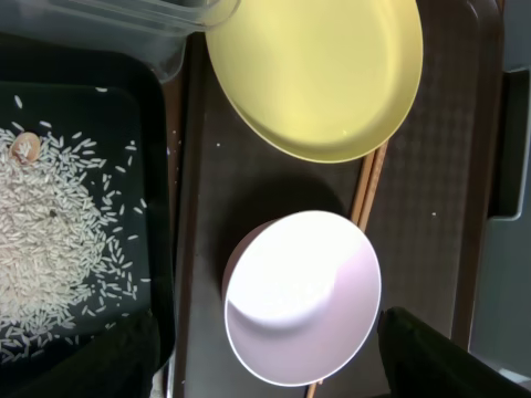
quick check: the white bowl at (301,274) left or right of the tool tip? Right.
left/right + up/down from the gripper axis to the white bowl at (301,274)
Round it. Right by 1 inch, then down by 4 inches.
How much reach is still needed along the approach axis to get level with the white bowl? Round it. 6 inches.
